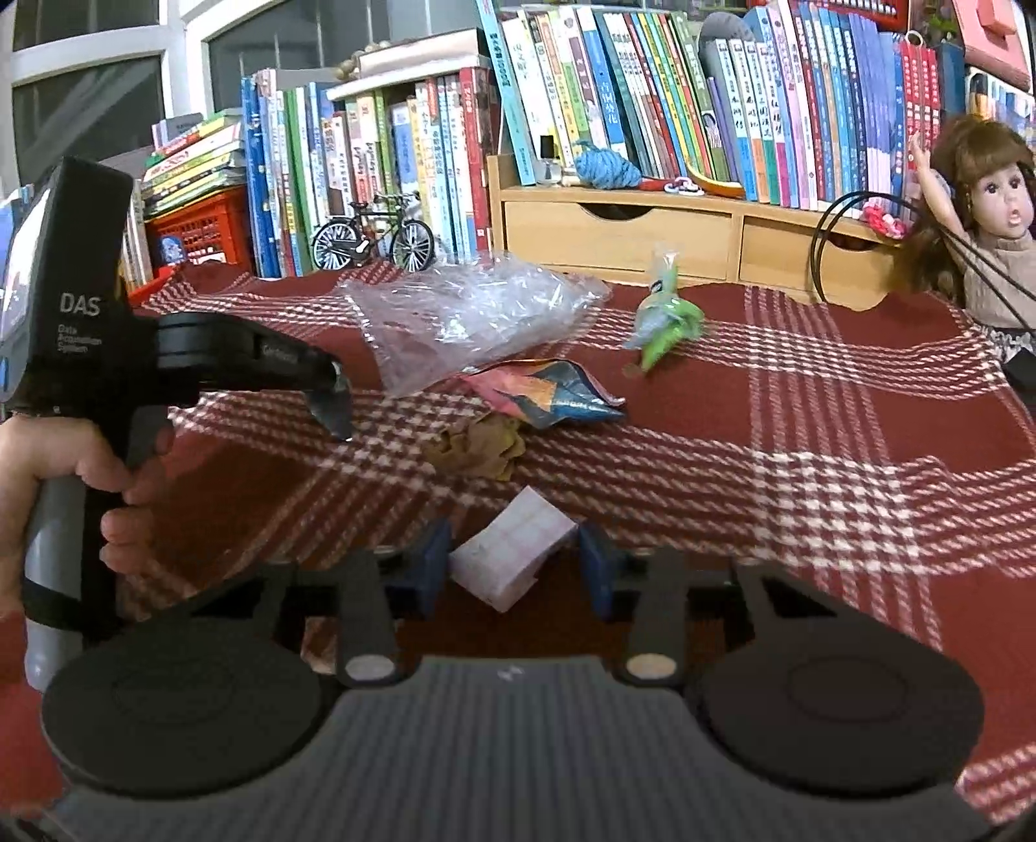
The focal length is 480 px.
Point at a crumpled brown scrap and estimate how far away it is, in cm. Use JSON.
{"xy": [480, 447], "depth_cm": 21.8}
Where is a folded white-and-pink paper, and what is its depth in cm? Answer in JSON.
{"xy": [512, 557], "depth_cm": 13.0}
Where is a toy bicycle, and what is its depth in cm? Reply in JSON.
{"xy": [373, 237], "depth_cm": 55.3}
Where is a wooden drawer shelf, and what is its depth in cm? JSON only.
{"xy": [622, 227], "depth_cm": 44.8}
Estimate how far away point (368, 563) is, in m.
0.09
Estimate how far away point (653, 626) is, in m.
0.07
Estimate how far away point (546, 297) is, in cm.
27.8
